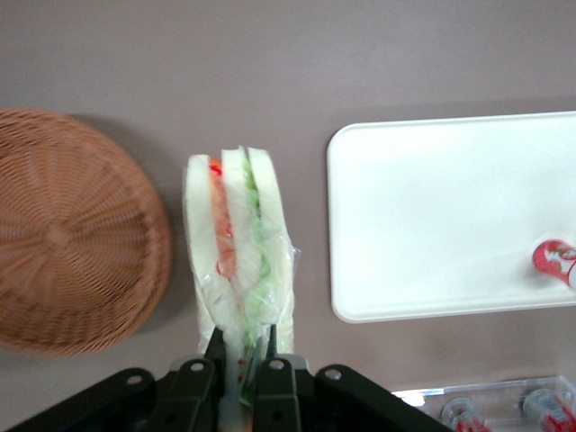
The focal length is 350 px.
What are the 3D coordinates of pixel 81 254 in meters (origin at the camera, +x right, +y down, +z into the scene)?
(-0.263, 0.042, 0.437)

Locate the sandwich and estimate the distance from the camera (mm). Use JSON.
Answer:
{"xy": [238, 242], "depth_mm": 163}

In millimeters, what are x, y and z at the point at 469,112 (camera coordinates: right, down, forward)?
(220, -133, 426)

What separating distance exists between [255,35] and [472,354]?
53.0 cm

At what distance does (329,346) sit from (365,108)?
33.0cm

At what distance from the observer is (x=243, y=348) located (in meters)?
0.140

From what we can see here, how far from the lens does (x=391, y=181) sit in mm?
440

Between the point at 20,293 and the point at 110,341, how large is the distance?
143 mm

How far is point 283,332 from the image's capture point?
0.153 metres

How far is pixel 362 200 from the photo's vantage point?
1.460 feet

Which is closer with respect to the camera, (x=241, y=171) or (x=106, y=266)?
(x=241, y=171)

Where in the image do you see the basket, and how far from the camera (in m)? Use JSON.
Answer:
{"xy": [76, 229], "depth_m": 0.429}

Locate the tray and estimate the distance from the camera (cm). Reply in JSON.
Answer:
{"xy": [449, 216], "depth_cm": 45.6}

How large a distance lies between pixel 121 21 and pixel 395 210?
390 millimetres

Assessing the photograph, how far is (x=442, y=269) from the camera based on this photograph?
18.76 inches

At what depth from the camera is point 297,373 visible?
0.121 m

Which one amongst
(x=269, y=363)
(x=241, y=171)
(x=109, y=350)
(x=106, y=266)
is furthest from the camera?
(x=109, y=350)

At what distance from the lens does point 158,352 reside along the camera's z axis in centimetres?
49.5

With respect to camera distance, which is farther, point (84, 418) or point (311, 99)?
point (311, 99)

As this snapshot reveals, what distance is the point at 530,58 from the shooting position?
413mm
